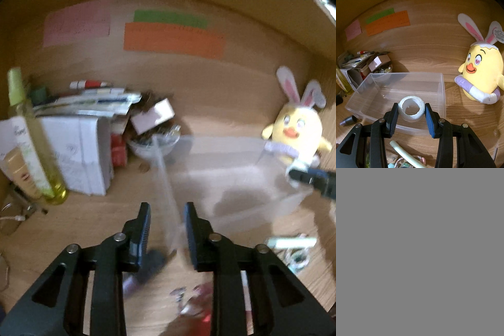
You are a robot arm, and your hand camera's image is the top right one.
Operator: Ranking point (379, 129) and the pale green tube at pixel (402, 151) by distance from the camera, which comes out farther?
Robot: pale green tube at pixel (402, 151)
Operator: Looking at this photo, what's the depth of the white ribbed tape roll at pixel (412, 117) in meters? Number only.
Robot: 0.104
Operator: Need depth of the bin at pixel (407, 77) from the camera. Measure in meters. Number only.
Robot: 0.246
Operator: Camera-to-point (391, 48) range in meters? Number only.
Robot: 0.298
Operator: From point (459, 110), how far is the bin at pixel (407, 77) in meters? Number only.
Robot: 0.189
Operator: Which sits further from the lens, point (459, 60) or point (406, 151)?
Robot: point (459, 60)
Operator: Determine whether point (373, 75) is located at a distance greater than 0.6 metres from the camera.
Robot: Nope.
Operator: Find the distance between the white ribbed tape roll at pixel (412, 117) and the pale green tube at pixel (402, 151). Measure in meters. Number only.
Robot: 0.102
